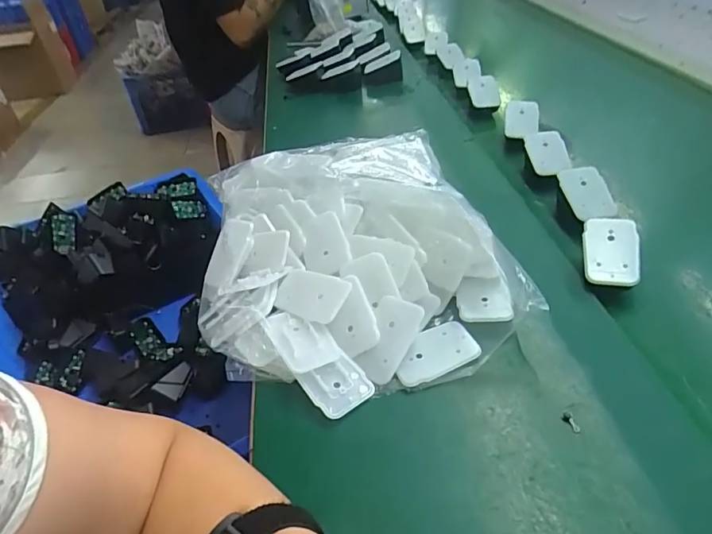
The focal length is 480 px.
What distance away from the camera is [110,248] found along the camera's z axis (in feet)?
2.472

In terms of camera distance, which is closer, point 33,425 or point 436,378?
point 33,425

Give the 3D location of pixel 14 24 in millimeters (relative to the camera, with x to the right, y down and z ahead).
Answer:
(-1435, -1021, 2019)

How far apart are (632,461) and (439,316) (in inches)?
6.63

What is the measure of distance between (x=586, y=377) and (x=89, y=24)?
2511 millimetres

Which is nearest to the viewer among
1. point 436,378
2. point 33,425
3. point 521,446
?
point 33,425

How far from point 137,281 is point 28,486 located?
0.588 metres

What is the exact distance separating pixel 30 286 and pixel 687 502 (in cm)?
83.4

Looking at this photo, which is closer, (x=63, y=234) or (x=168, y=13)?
(x=63, y=234)

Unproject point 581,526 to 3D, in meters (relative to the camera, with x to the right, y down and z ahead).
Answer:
(0.130, 0.150, 0.277)

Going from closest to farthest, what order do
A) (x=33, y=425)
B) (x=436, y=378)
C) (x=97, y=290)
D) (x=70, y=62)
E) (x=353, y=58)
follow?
(x=33, y=425) < (x=436, y=378) < (x=97, y=290) < (x=353, y=58) < (x=70, y=62)

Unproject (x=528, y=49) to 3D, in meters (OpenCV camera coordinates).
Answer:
(0.428, -0.539, 1.190)

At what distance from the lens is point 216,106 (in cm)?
130.3

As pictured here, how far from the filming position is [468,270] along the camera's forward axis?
0.403m

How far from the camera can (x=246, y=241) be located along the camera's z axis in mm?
436

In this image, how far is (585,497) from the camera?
290mm

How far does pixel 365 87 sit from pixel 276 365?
58.5 centimetres

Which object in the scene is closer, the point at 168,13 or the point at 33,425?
the point at 33,425

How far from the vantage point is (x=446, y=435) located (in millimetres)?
335

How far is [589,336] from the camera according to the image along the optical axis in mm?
381

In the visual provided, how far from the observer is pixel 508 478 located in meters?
0.304

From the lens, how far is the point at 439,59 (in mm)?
871

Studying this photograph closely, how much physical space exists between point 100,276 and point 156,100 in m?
1.485
